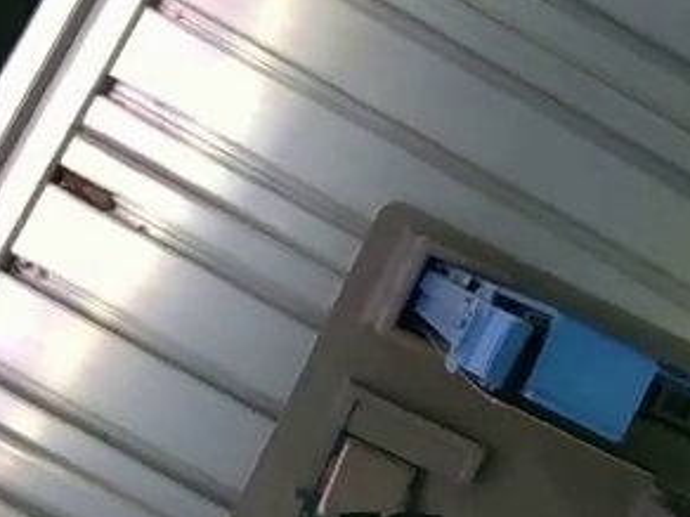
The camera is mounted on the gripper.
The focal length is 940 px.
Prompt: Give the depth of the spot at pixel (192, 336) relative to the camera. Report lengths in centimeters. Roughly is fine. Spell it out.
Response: thirty-seven centimetres

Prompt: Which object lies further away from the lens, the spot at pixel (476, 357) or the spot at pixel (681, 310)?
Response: the spot at pixel (681, 310)

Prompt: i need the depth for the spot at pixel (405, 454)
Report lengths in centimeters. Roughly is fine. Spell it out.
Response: thirty-seven centimetres

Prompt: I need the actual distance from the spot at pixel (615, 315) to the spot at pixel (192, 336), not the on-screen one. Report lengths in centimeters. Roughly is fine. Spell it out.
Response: seventeen centimetres

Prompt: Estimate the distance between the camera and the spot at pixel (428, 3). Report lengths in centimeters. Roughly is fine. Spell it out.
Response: thirty-seven centimetres

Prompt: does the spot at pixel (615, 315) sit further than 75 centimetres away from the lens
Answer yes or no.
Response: no

